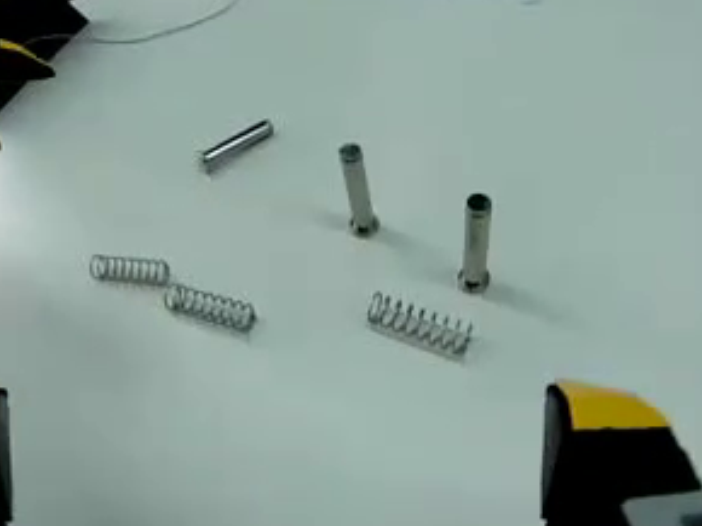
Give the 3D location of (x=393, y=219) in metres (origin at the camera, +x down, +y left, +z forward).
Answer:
(-0.024, -0.024, 0.291)

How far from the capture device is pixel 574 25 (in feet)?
1.28

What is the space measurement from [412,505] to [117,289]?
0.677 feet

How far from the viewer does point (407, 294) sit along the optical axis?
0.851 feet

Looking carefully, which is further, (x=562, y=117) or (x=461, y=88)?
(x=461, y=88)

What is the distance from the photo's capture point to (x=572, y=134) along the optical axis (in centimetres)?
30.9

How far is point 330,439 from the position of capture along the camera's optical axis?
0.714 feet

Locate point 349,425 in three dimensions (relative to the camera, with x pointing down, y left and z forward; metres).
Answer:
(0.073, -0.001, 0.221)

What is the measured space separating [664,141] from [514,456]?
228 millimetres

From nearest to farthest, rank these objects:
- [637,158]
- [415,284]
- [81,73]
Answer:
[415,284] → [637,158] → [81,73]

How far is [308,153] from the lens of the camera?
0.34m

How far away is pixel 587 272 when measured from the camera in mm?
248

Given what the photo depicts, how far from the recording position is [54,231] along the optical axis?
32.5cm

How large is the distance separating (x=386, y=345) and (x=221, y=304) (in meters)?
0.09

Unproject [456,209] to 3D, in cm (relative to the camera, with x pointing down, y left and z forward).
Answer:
(-2.9, -6.1, 28.8)

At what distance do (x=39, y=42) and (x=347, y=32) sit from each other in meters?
0.42

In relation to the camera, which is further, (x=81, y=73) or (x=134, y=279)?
(x=81, y=73)

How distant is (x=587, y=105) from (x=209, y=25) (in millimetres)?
400

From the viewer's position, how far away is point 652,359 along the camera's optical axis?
21.1 centimetres

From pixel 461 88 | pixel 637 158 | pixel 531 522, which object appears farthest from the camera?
pixel 461 88

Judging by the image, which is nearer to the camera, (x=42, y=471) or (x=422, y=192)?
(x=42, y=471)

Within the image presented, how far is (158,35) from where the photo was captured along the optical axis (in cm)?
50.5

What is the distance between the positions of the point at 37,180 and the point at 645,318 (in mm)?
447
